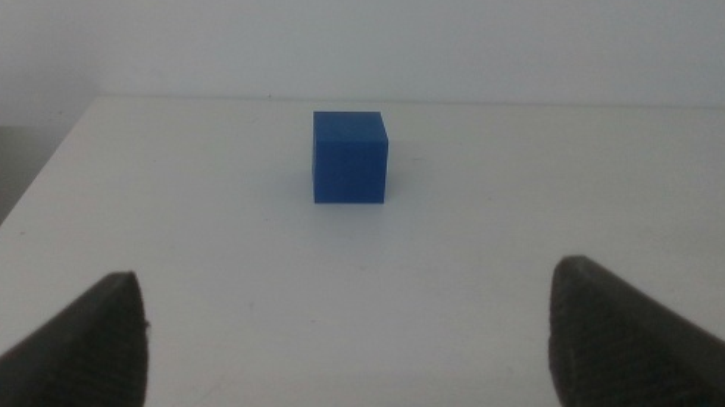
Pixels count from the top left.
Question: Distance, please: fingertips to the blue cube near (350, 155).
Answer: 351 mm

